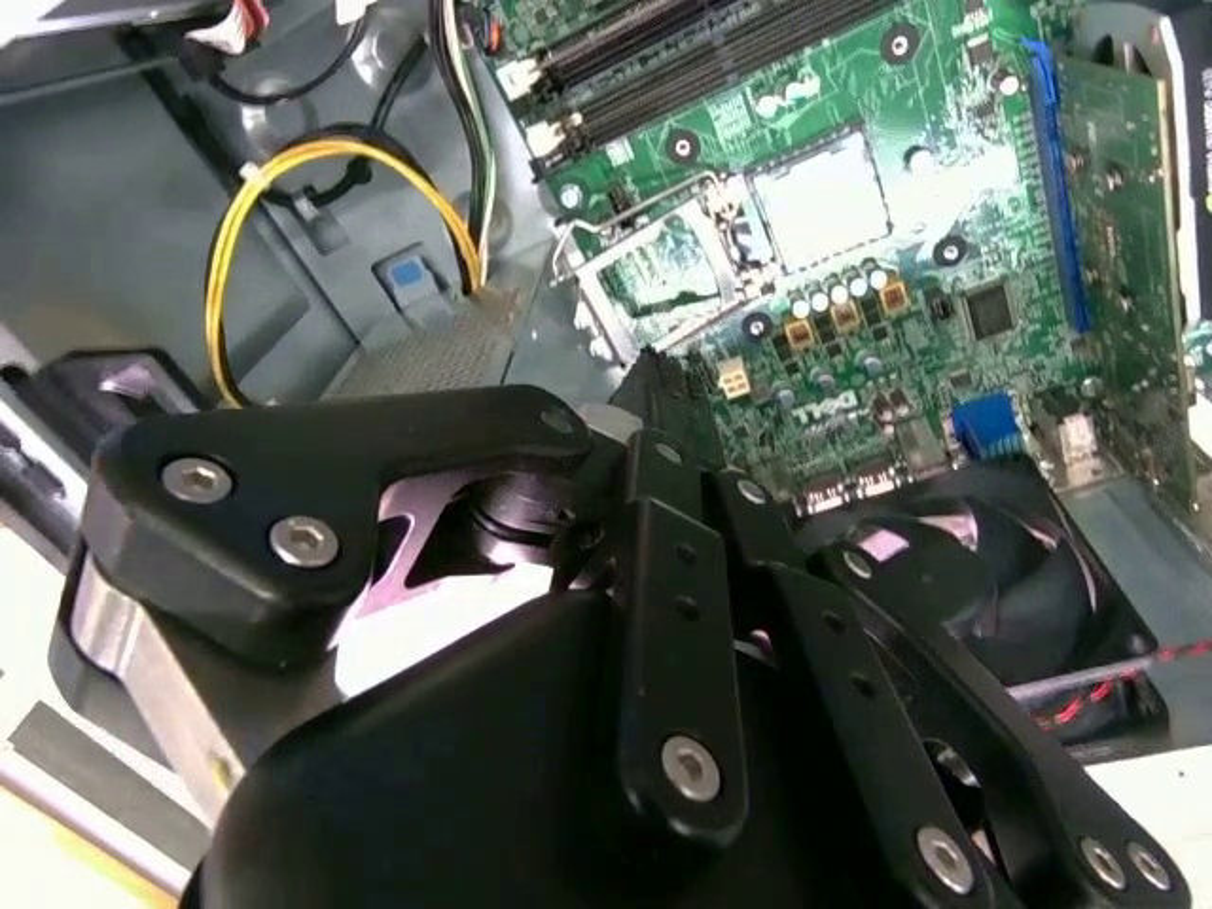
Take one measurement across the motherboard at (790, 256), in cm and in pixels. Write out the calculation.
Actual size: about 19.0 cm
Opposite edges: (555, 256), (1173, 256)
Size in pixels = 1173 - 555 = 618 px
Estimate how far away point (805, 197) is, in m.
0.263
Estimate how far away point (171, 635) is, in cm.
7.2
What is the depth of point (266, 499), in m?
0.077
